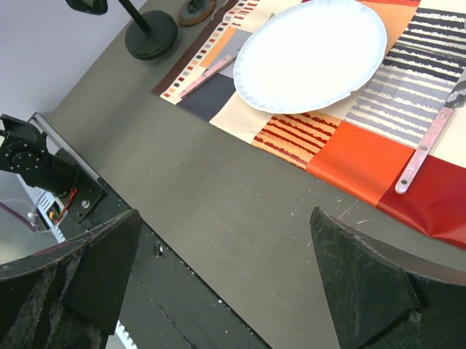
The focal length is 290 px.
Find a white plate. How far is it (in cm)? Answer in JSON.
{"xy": [310, 54], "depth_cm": 42.1}
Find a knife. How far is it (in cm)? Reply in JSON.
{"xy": [430, 146], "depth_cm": 31.0}
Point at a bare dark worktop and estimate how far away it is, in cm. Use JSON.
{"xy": [218, 182], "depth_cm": 41.4}
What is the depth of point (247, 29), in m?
0.521
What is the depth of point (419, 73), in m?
0.355
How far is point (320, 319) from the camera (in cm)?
29.5
